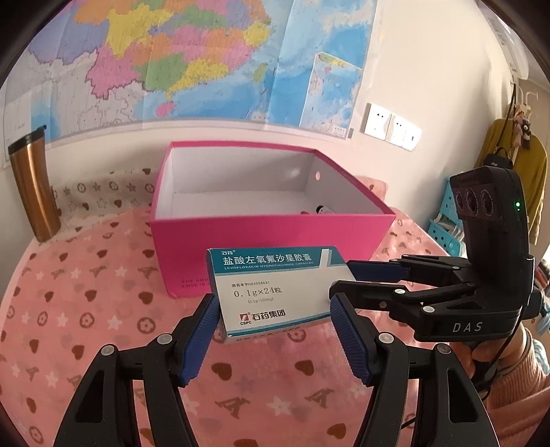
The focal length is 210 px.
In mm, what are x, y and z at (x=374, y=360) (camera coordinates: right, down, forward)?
(37, 44, 64)

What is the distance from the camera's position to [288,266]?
0.145 metres

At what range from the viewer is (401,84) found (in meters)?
0.381

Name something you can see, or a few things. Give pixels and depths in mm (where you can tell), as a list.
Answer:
- copper travel mug [32, 189]
- coloured map [192, 58]
- pink storage box [268, 231]: 195 mm
- pink blanket [86, 309]
- medicine box [275, 292]: 129 mm

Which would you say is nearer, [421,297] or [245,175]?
[421,297]

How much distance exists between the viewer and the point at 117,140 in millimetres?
288

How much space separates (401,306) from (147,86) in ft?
1.488

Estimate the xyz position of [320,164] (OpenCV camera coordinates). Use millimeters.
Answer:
(90, -155, 403)

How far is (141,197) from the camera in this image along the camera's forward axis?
34.4 cm

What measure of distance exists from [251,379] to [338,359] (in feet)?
0.298

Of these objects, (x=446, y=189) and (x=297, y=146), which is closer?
(x=297, y=146)

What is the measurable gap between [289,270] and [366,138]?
1.590 feet

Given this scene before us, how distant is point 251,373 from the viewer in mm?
166

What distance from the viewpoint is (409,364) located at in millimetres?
60

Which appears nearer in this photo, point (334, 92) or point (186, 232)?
point (186, 232)

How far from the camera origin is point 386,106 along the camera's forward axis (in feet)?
1.369

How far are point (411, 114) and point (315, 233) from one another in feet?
1.841

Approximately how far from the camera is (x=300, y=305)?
0.422 ft
